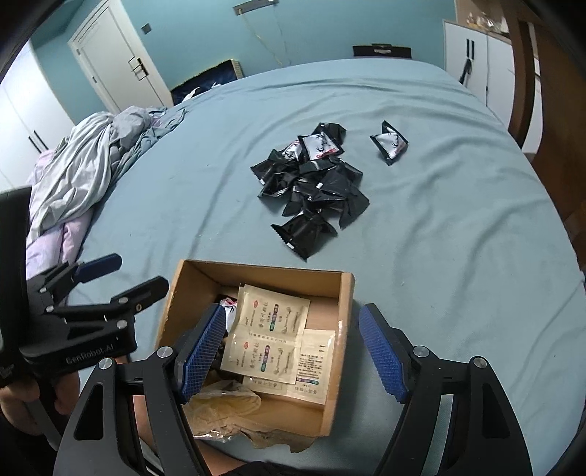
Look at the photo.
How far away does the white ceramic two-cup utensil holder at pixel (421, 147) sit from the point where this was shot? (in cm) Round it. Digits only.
Not in view
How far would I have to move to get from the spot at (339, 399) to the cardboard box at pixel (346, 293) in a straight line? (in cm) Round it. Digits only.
12
